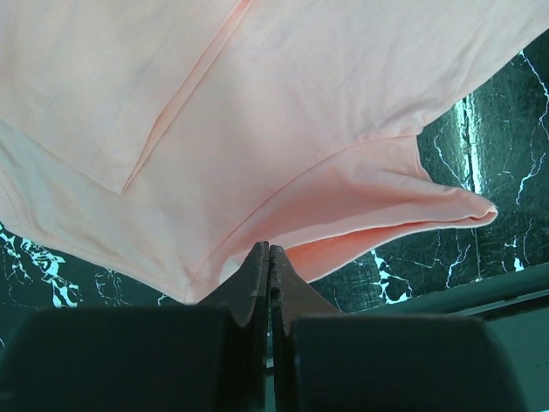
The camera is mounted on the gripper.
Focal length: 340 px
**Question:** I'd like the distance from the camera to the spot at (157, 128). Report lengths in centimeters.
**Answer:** Roughly 24.4 centimeters.

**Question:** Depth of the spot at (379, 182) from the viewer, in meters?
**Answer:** Roughly 0.250 meters.

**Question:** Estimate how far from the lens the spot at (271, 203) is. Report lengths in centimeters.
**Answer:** Roughly 26.2 centimeters.

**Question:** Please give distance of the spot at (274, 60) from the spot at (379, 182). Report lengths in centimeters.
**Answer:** Roughly 11.4 centimeters.

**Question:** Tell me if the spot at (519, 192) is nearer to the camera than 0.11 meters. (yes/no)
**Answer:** No.

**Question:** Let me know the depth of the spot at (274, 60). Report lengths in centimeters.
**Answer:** Roughly 23.2 centimeters.

